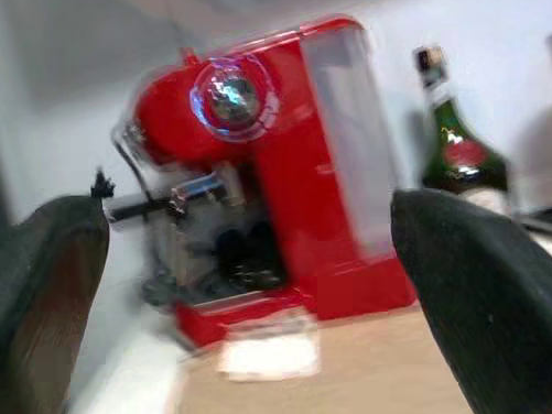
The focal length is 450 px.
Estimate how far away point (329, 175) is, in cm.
42.3
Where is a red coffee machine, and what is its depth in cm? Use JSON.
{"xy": [269, 122], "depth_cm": 42.6}
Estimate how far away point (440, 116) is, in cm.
54.4
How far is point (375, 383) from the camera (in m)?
0.32
